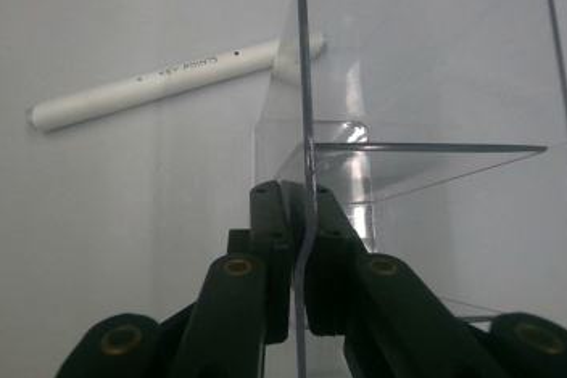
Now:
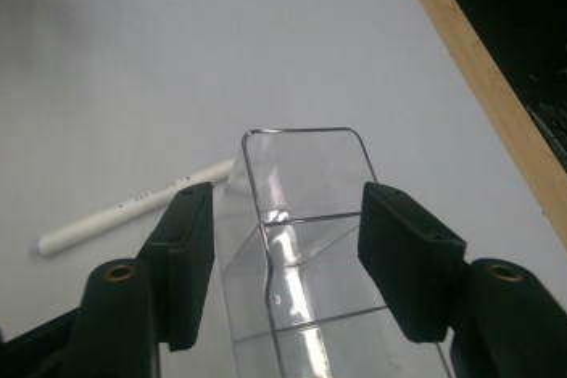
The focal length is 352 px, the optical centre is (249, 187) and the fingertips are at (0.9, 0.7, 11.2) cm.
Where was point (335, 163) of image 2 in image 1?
[456, 60]
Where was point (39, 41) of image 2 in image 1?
out of view
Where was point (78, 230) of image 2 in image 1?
[84, 106]
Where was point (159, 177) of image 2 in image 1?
[195, 48]
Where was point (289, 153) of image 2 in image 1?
[384, 38]
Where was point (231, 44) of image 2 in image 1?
out of view
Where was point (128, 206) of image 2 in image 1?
[149, 81]
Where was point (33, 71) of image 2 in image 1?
out of view
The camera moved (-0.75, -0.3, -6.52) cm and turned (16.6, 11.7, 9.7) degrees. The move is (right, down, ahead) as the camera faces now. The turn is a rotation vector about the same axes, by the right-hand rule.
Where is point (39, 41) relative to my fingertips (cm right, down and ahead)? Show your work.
Match in image 1: out of view, so can't triangulate
Depth ≈ 27.3 cm
Right of the camera ≈ -16.5 cm
Down from the camera ≈ -11.6 cm
From the fingertips = (right, down, depth) - fingertips = (-16.5, -11.6, 27.3) - (0.9, 0.7, 11.2) = (-17.4, -12.3, 16.1) cm
If I closed now, would that point be between the fingertips? no
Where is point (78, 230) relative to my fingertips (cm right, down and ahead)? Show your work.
Match in image 1: (84, 106)
Lens distortion: small
Corrected for the turn = (84, 106) rotated by (-16.6, -11.7, -9.7) degrees = (-15, 244)
Shift in x = -15 - 78 = -93 px
Pixels from centre = -15 - 249 = -264 px
Depth = (focal length × move right - pixels from centre × move ahead) / shift = (352 × (-0.75) - (-264) × (-6.52)) / (-93) = (-264 - 1721.28) / (-93) = -1985.28 / (-93) = 21.3 cm
Right of the camera = (x - centre x) × depth / focal length = (78 - 249) × 21.3 / 352 = -10.3 cm
Down from the camera = (y - centre y) × depth / focal length = (230 - 187) × 21.3 / 352 = 2.6 cm
From the fingertips = (right, down, depth) - fingertips = (-10.3, 2.6, 21.3) - (0.9, 0.7, 11.2) = (-11.2, 1.9, 10.1) cm
If I closed now, would that point be between the fingertips? no
